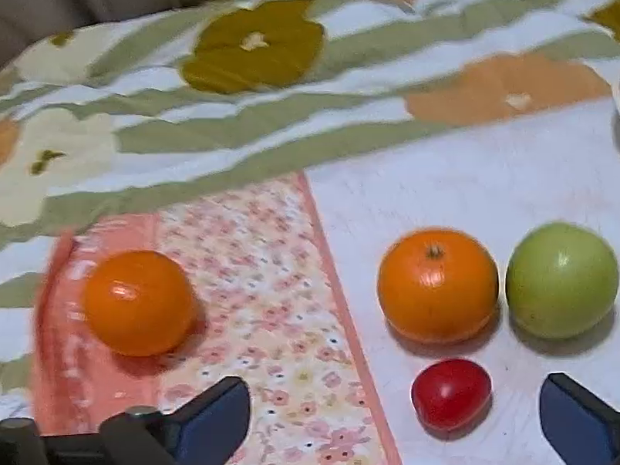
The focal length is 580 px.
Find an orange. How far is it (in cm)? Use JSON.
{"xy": [437, 284], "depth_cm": 26.3}
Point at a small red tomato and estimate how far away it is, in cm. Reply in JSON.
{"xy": [449, 392], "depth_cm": 24.1}
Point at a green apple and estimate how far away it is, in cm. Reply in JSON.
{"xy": [562, 280], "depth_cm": 24.8}
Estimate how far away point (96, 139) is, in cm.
79.4
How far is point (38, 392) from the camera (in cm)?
23.7
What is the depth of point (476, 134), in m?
0.411
